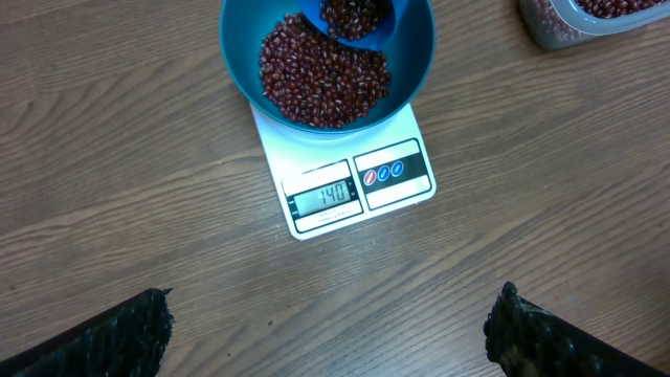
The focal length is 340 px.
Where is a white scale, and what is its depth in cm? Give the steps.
Position in the image: (352, 176)
Endpoints: (272, 174), (418, 130)
Apparent size = √((418 − 272)² + (174 − 130)²) = 152 px
True size ≈ 15.2 cm
Distance from the camera = focal length × true size ÷ apparent size = 340 × 15.2 ÷ 152 = 34.0 cm
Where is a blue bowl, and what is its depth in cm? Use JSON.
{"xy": [249, 16], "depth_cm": 29.2}
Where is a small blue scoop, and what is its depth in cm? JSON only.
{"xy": [373, 41], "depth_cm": 31.8}
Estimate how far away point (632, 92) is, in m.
0.385
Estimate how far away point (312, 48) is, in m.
0.310
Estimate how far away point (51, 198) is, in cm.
33.4
